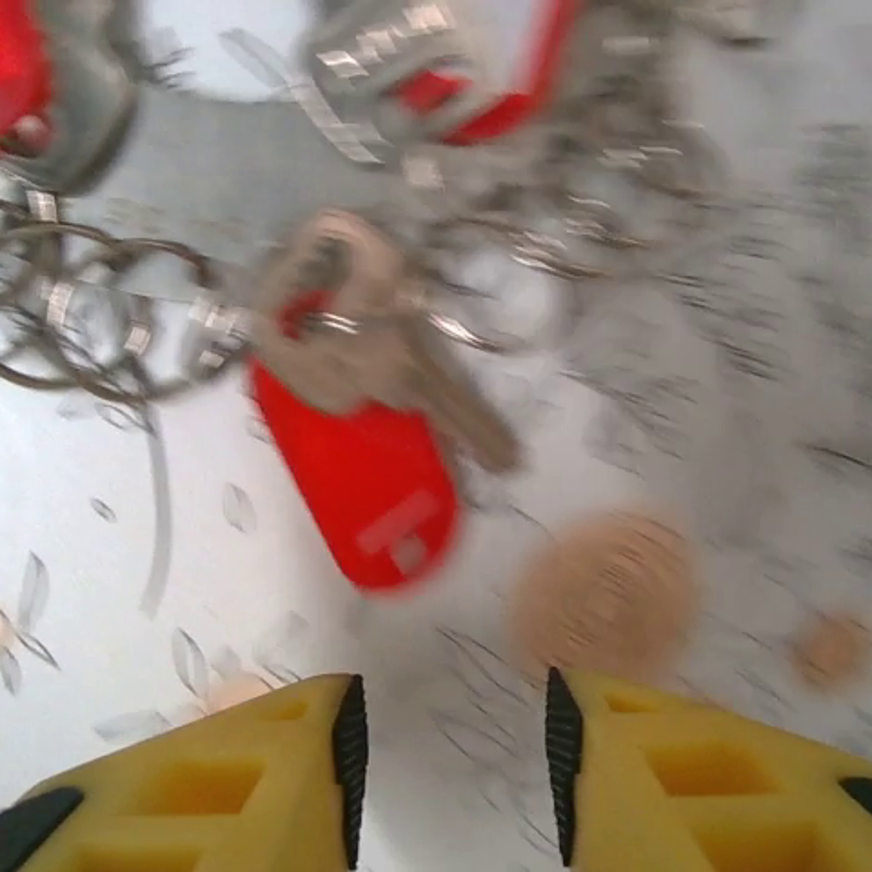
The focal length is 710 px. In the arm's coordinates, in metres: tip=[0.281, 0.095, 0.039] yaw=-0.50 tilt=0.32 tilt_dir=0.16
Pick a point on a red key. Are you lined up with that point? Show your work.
Red key: at (356, 469)
Going straight down, the gripper lands at: (410, 603)
Gap right in the image ≈ -0.008 m
Gap up in the image ≈ 0.025 m
Image right, in the arm's axes = (cos(yaw), sin(yaw)) = (cos(-0.50), sin(-0.50)) = (0.878, -0.479)
Image up, in the arm's axes = (-sin(yaw), cos(yaw)) = (0.479, 0.878)
Move = gap right × image right + gap up × image up = -0.008 × (0.878, -0.479) + 0.025 × (0.479, 0.878) = (0.005, 0.026) m
New position = tip + move = (0.281, 0.095) + (0.005, 0.026) = (0.286, 0.121) m
Length of the move = √(0.005² + 0.026²) = 0.026 m
Lined up (within 0.02 m)? 0.026 ≥ 0.02, so no
